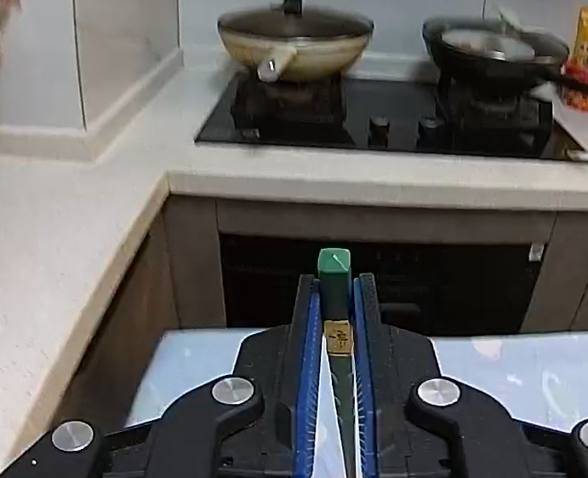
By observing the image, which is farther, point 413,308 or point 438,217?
point 413,308

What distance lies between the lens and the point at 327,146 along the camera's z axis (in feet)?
2.999

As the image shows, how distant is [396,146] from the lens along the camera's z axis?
0.920 meters

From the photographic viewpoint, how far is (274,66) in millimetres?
876

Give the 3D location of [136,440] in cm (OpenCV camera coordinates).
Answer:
(-2.7, 3.5, 8.4)

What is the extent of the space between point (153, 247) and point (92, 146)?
20.0cm

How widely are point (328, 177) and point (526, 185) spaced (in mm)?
333

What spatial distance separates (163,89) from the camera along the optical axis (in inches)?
45.38

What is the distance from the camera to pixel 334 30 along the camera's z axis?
0.949 m

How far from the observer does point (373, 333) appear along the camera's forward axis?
10.4 centimetres

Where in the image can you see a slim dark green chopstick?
[335,273]

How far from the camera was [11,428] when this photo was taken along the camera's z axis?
1.323 ft

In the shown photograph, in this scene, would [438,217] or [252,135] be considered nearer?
[438,217]

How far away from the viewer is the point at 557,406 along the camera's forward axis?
507 mm

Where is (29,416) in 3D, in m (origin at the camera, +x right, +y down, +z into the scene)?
(-0.243, 0.171, 0.422)

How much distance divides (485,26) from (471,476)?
3.605 feet

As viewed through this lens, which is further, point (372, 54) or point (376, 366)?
point (372, 54)
